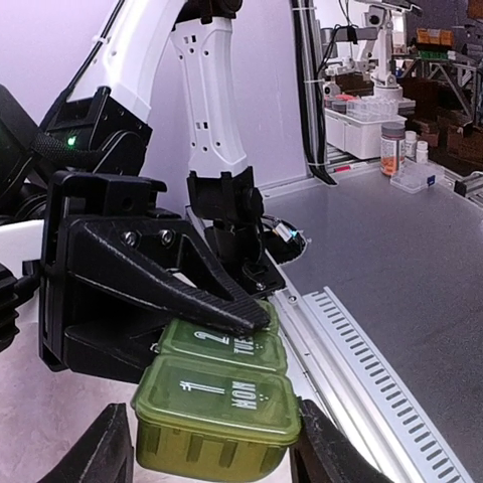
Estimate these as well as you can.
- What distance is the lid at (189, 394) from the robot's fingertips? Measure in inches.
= 0.7
